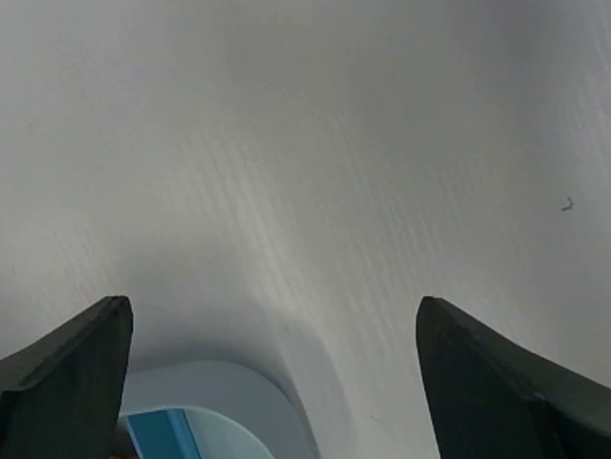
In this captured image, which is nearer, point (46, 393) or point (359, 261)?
point (46, 393)

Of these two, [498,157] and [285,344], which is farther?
[285,344]

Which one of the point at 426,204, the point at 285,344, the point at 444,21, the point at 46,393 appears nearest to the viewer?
the point at 46,393

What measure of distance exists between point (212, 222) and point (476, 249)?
0.337ft

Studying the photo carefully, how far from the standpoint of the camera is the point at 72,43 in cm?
24.4

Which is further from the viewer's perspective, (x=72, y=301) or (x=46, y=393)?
(x=72, y=301)

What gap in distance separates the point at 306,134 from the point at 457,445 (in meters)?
0.142

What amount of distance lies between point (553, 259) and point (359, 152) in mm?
80

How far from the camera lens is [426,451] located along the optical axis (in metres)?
0.267

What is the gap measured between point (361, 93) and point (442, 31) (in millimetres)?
34

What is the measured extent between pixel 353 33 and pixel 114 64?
9.3cm

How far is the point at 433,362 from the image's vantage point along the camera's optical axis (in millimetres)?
139

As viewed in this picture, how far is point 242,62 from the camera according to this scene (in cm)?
23.3

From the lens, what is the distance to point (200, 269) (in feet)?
0.861

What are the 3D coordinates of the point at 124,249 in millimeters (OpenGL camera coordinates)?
(-77, -9, -267)

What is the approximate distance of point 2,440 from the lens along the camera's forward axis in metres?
0.079

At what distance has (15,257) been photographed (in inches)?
11.00

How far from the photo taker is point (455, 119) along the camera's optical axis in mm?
224

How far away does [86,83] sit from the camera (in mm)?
248

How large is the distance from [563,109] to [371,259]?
8.5cm

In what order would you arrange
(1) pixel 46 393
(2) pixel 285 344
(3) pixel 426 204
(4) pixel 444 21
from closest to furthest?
(1) pixel 46 393 < (4) pixel 444 21 < (3) pixel 426 204 < (2) pixel 285 344

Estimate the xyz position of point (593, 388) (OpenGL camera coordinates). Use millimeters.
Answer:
(42, -23, -93)

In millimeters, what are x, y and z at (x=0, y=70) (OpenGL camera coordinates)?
(-124, 65, -253)
